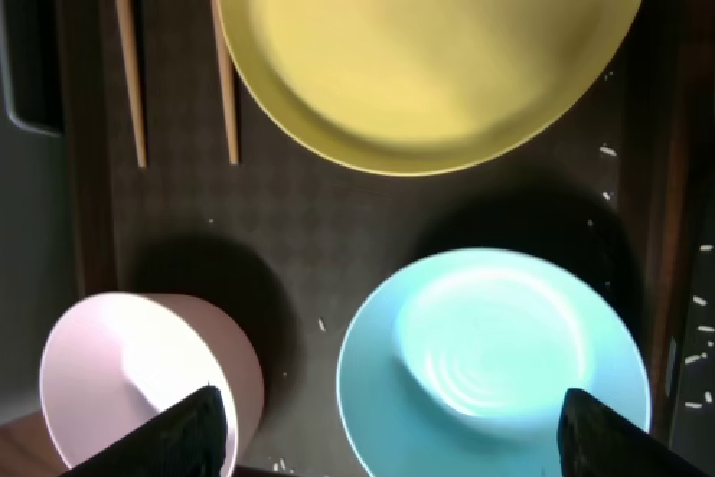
In gripper-forward terms, how far away is the light-blue bowl at pixel x=453, y=440 from the tips (inches)? No need to be exact. Spell it out.
four inches
To aim at the light-blue bowl at pixel x=453, y=440, where should the TCP go, across and up or down (inches)? No need to be exact. Spell it out.
one inch to the right and four inches down
How far off is the round yellow plate at pixel x=411, y=85 from whoever took this picture (inches)? No need to be exact. Spell it out.
eight inches
